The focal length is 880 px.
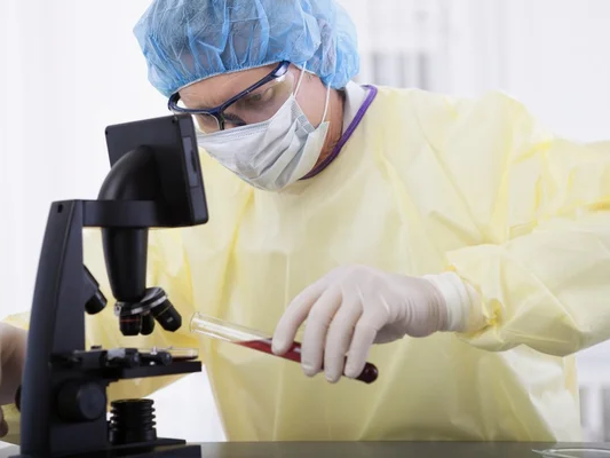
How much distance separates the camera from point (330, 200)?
1454 millimetres

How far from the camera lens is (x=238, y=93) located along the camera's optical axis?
1329mm

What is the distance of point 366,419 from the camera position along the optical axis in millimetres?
1399

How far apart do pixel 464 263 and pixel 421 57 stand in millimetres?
1551

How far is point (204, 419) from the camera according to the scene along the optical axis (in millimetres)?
2611

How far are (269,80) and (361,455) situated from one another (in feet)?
1.87

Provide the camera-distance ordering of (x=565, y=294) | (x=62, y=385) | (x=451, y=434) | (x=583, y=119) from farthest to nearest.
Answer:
(x=583, y=119), (x=451, y=434), (x=565, y=294), (x=62, y=385)

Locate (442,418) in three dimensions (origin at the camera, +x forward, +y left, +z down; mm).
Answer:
(1364, -213, 293)

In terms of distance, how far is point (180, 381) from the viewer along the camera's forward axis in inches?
102

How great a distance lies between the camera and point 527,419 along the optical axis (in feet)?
4.40

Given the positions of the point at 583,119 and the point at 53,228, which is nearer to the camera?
the point at 53,228

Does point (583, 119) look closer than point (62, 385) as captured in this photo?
No

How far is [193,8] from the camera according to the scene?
1.32 meters

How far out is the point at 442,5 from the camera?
2591 millimetres

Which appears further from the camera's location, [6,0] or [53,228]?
[6,0]

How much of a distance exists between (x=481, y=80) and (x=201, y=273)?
1.39 m

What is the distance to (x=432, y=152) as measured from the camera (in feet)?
4.63

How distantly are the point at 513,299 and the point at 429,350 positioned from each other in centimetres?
27

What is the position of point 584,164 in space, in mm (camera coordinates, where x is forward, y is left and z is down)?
(1243, -393, -91)

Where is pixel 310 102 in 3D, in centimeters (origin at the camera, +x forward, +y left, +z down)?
(141, -1, -20)

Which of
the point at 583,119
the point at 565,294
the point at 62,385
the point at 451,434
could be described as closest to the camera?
the point at 62,385

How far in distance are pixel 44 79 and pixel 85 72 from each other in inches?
5.3

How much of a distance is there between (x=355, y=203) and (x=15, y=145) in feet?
5.38
